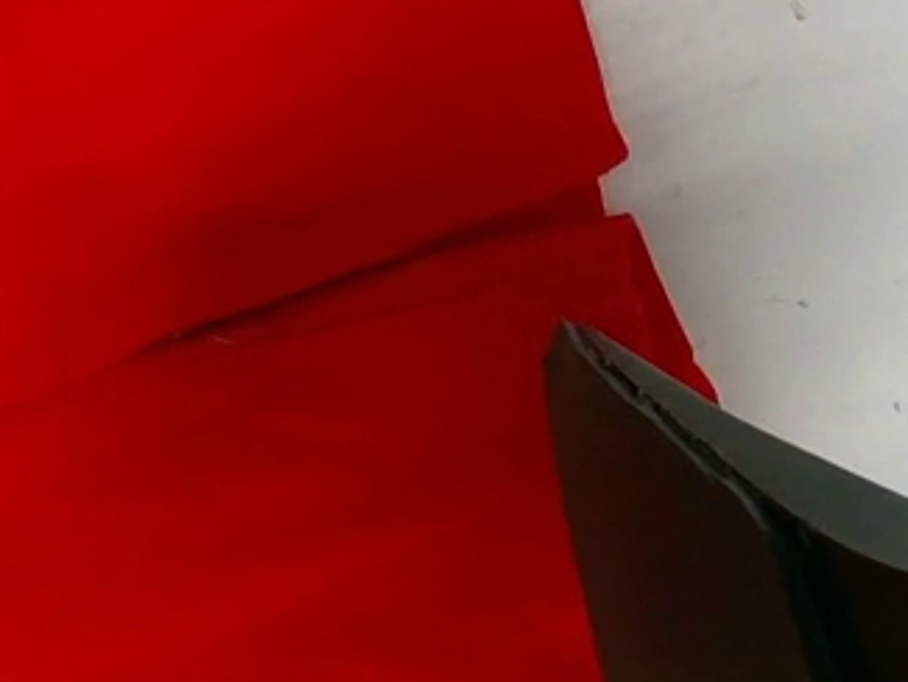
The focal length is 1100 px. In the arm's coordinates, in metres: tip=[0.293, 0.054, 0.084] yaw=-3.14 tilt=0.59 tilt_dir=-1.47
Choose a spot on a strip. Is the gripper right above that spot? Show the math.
Strip: at (101, 322)
Spot straight below the gripper: (290, 200)
Offset right in the image: about -0.039 m
Offset up in the image: about -0.028 m
Image right, in the arm's axes = (cos(yaw), sin(yaw)) = (cos(-3.14), sin(-3.14)) = (-1.000, -0.002)
Image up, in the arm's axes = (-sin(yaw), cos(yaw)) = (0.002, -1.000)
Move = offset right * image right + offset up * image up = -0.039 * (-1.000, -0.002) + (-0.028) * (0.002, -1.000) = (0.039, 0.028) m
New position = tip + move = (0.293, 0.054) + (0.039, 0.028) = (0.332, 0.082) m
Distance to move = sqrt(0.039^2 + 0.028^2) = 0.048 m
Lined up (within 0.02 m)? 0.048 >= 0.02, so no
